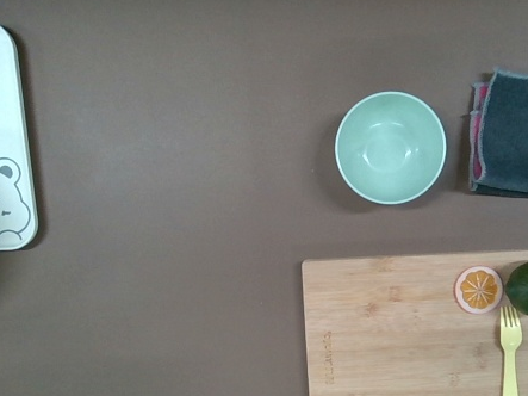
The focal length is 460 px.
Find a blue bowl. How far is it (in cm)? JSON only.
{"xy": [391, 136], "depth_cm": 53.4}
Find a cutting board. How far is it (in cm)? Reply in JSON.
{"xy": [393, 346], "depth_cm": 56.5}
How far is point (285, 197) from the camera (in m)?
0.560
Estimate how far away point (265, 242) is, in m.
0.567
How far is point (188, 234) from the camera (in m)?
0.567
